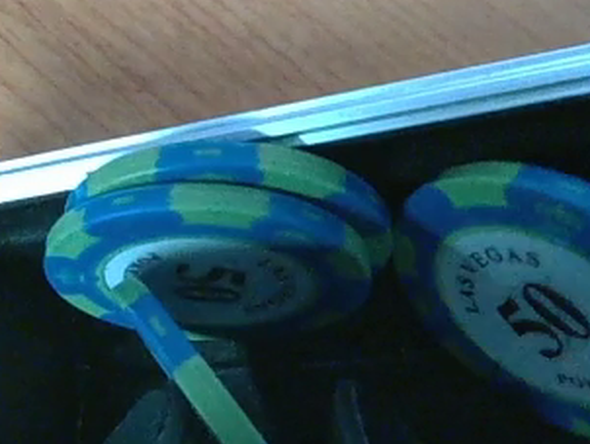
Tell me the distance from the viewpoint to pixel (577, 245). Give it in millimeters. Pixel (577, 245) has a depth from the camera of 71 mm.
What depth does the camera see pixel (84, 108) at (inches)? Pixel (84, 108) sits 4.8 in from the camera.
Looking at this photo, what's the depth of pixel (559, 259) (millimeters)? The distance from the camera to pixel (559, 259) is 73 mm.
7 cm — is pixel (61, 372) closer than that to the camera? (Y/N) N.
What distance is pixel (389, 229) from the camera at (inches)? The estimated depth of pixel (389, 229) from the camera is 3.2 in.
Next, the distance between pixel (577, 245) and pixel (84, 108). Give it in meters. Straight-line distance, pixel (577, 245) to pixel (84, 108): 0.080 m.
